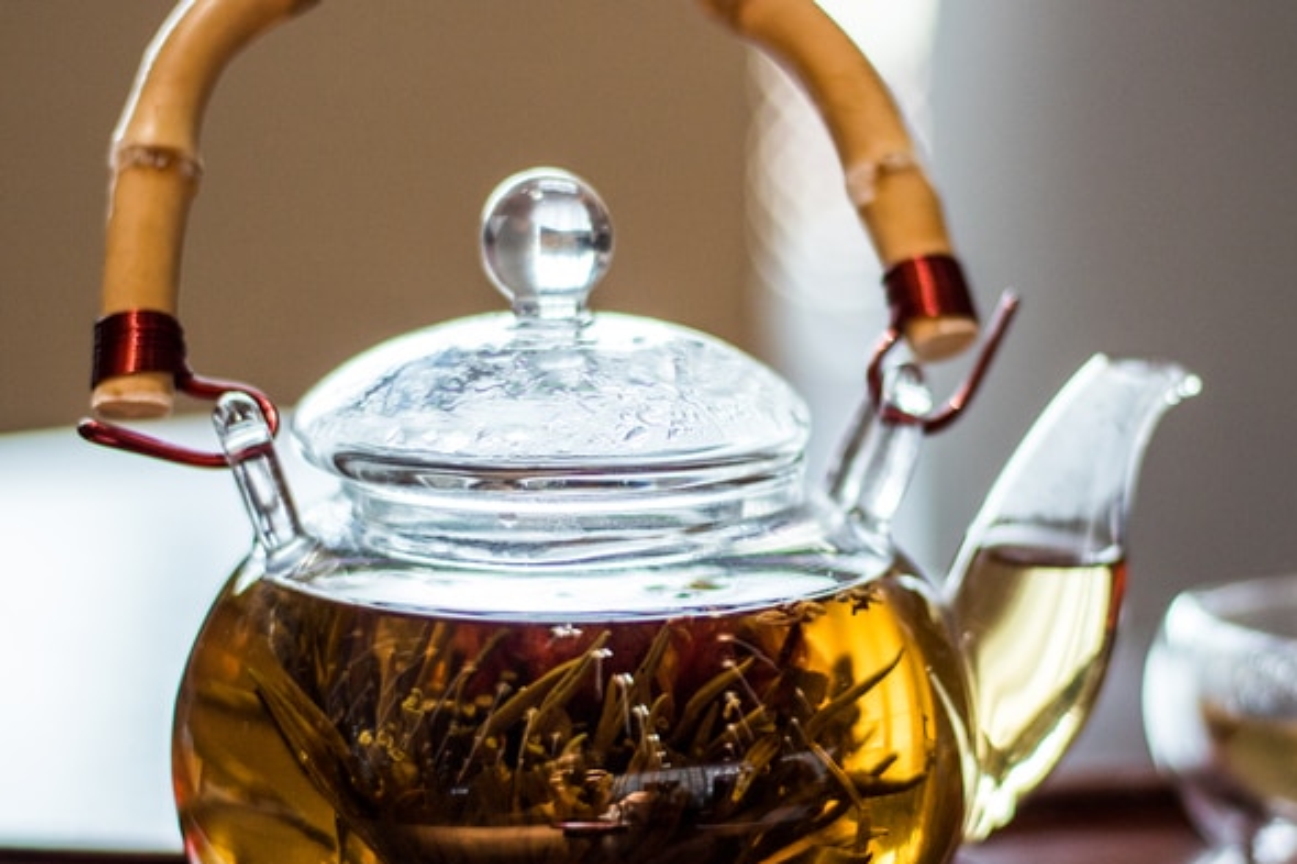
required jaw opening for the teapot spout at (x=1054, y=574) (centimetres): 2.7
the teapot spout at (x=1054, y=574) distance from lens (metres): 0.519
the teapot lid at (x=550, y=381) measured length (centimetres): 6.8
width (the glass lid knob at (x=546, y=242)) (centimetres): 1.9
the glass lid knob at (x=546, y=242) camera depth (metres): 0.471
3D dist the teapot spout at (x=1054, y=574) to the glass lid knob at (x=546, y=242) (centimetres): 10.5
